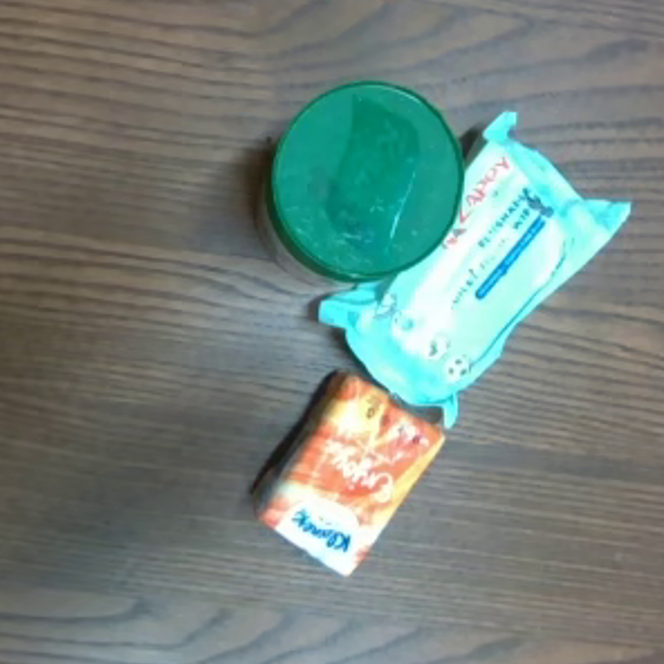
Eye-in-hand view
Camera distance of the lid? Reply in plain English.
Answer:
The picture puts the lid at a depth of 24.1 cm.
Camera distance of the teal wipes packet at 425,319? Reply in plain English.
Answer:
The picture puts the teal wipes packet at 425,319 at a depth of 30.5 cm.
Camera distance of the small orange packet at 366,447? Reply in plain English.
Answer:
The picture puts the small orange packet at 366,447 at a depth of 30.8 cm.
how wide the lid is? Reply in plain English.
Answer:
To grasp the lid, the gripper must open about 6.3 cm.
the small orange packet at 366,447, width
Reply in plain English.
Answer:
The small orange packet at 366,447 measures 5.1 cm across.
Check the length of the small orange packet at 366,447. Reply in plain English.
Answer:
Taking its longest dimension, the small orange packet at 366,447 measures about 7.3 cm.
